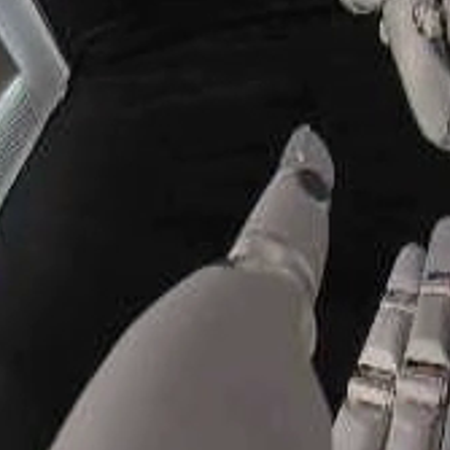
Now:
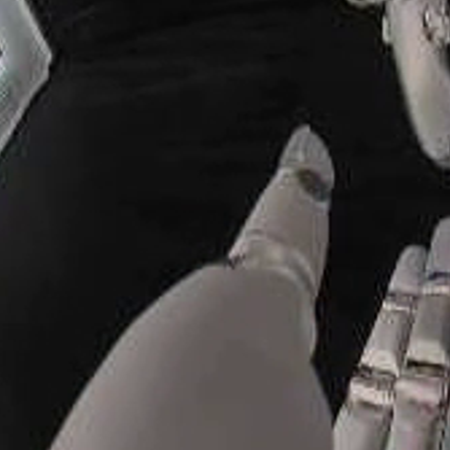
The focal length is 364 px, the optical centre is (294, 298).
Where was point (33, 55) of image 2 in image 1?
[50, 72]
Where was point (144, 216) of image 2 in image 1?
[166, 231]
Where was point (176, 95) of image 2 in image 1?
[194, 109]
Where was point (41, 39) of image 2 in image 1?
[58, 55]
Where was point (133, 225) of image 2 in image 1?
[155, 240]
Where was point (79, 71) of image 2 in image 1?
[95, 86]
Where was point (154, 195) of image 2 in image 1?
[176, 210]
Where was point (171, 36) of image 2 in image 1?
[186, 49]
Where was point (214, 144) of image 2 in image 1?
[234, 157]
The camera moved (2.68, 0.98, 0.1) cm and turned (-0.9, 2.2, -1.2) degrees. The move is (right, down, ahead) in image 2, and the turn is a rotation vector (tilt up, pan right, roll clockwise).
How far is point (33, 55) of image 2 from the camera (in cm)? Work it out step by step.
Same point in image 1: (50, 72)
Lens distortion: too large to triangulate
Estimated depth ≈ 106.1 cm
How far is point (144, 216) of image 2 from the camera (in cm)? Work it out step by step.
Same point in image 1: (166, 231)
Lens distortion: too large to triangulate
Estimated depth ≈ 88.7 cm
